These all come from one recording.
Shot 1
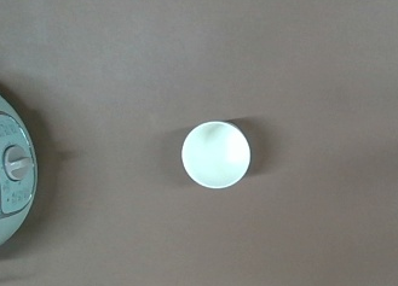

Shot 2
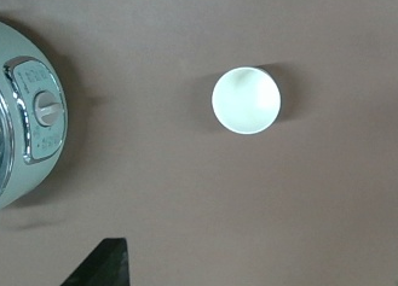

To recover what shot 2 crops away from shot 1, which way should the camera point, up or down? up
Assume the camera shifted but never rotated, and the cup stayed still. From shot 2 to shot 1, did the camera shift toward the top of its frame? yes
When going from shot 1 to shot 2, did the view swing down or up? down
